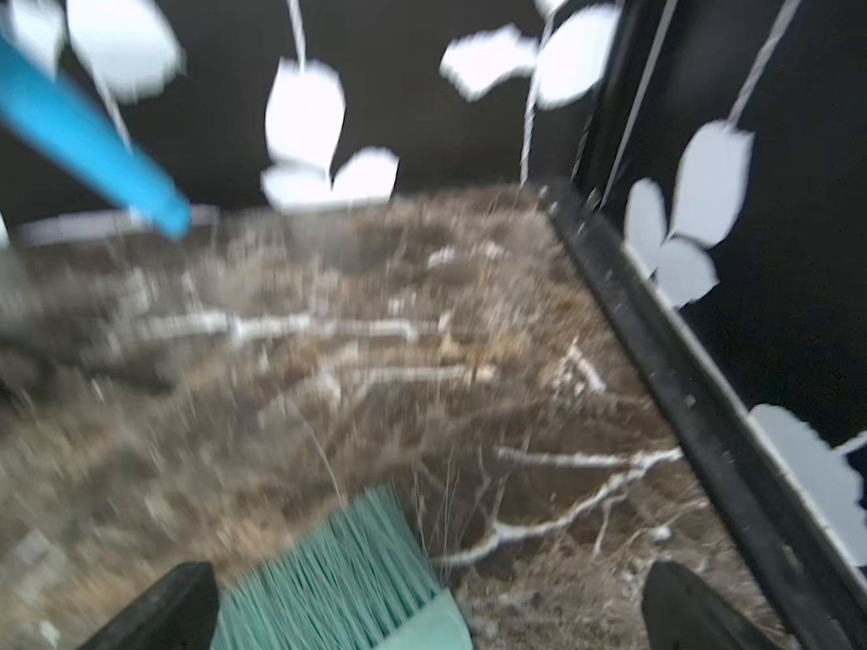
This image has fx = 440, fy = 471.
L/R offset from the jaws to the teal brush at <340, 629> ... 42 mm left
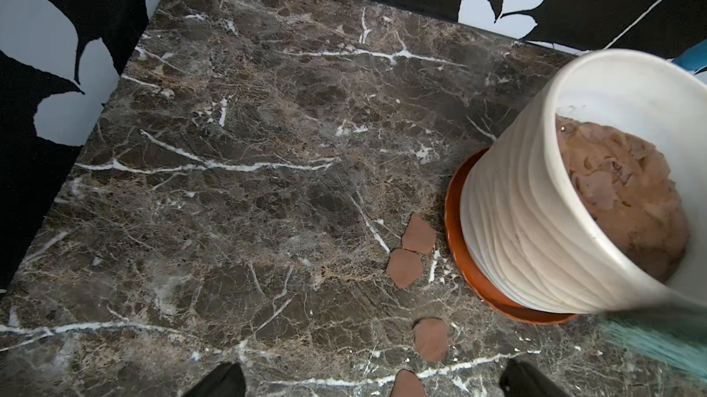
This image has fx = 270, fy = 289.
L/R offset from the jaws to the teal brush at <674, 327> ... 190 mm right
